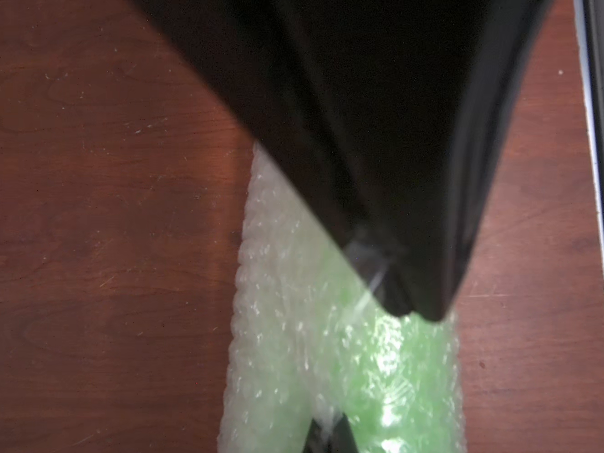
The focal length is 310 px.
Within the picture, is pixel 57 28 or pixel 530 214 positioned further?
pixel 57 28

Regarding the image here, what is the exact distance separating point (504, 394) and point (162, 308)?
0.644 feet

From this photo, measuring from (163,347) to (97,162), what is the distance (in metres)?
0.116

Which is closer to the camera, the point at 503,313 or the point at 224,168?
the point at 503,313

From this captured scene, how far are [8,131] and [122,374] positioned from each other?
166mm

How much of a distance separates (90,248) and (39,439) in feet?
0.358

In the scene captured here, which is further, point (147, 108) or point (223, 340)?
point (147, 108)

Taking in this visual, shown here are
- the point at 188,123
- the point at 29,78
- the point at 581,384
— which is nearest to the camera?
the point at 581,384

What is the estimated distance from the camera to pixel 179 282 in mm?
187

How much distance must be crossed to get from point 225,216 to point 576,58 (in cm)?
21.8

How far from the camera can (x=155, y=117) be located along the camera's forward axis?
0.204 m

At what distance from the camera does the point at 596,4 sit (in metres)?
0.172

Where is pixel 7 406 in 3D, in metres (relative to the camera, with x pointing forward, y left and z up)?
(0.198, 0.176, -0.102)

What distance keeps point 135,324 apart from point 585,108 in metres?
0.284

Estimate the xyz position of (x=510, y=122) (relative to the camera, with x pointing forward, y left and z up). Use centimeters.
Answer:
(16.5, -11.9, 5.5)

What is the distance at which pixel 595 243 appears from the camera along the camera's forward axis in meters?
0.149

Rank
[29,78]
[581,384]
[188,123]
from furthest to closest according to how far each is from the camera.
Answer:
1. [29,78]
2. [188,123]
3. [581,384]

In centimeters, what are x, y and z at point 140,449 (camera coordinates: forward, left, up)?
(17.8, 9.1, -12.0)

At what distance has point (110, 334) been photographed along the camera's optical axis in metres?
0.191

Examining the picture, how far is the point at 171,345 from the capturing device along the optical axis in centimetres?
18.3

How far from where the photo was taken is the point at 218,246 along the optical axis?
18.5 cm

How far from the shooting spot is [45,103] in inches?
8.69

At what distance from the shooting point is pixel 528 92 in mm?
166
